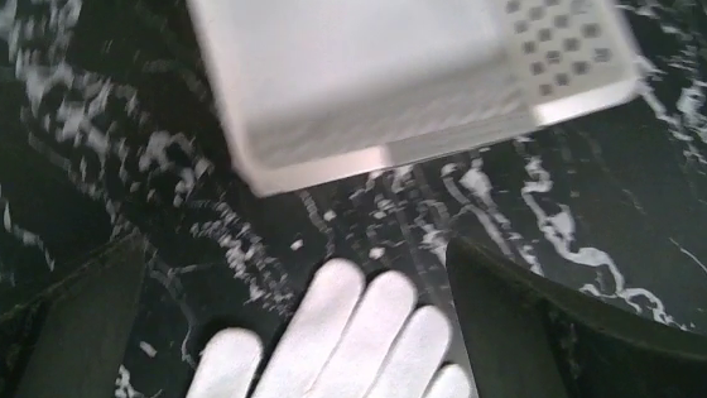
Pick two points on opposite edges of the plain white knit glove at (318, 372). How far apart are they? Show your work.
Real size ≈ 15.2 cm
Edge pixels: (196, 372), (462, 372)
Apparent size = 462 − 196 = 266 px
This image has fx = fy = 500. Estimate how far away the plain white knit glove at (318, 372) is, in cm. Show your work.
Depth = focal length × real size ÷ apparent size = 500 × 15.2 ÷ 266 = 28.6 cm
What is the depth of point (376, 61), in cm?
32.4
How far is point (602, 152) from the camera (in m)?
0.33
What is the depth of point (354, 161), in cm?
22.2
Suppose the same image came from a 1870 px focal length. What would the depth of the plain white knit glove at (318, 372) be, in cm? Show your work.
Depth = focal length × real size ÷ apparent size = 1870 × 15.2 ÷ 266 = 106.9 cm
